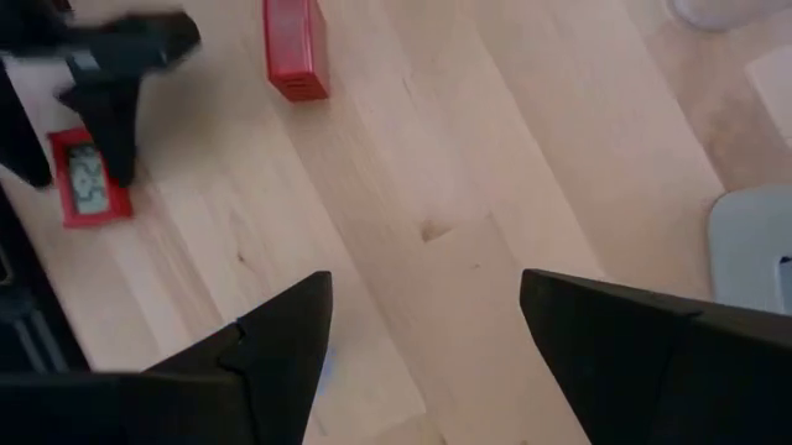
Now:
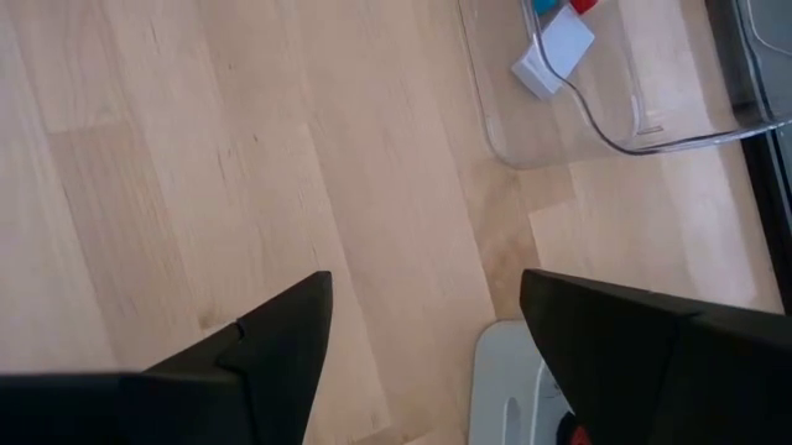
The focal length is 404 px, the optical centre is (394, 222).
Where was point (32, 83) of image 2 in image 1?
[254, 63]
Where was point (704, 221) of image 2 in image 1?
out of view
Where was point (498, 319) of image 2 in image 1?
[727, 191]
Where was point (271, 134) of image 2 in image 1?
[446, 52]
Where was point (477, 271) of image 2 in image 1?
[689, 142]
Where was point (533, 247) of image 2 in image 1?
[758, 100]
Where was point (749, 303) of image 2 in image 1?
out of view
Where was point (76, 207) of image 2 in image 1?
[305, 155]
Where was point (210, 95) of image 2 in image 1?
[386, 32]
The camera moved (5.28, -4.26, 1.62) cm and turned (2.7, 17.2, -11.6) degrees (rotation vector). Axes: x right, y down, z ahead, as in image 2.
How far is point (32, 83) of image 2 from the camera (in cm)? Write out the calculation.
In image 1: (254, 63)
Lens distortion: small
With the camera's turn undone = (254, 63) rotated by (-2.7, -17.2, 11.6) degrees = (144, 21)
Disparity in x = 144 - 32 = 112 px
Pixels from centre = 144 - 394 = -250 px
Depth = (focal length * move right - pixels from centre * move ahead) / disparity = (404 * 5.28 - (-250) * 1.62) / 112 = (2133.12 - (-405)) / 112 = 2538.12 / 112 = 22.7 cm
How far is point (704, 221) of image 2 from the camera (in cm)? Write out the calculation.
In image 1: out of view, so can't triangulate
Depth by eye ~ 35.5 cm
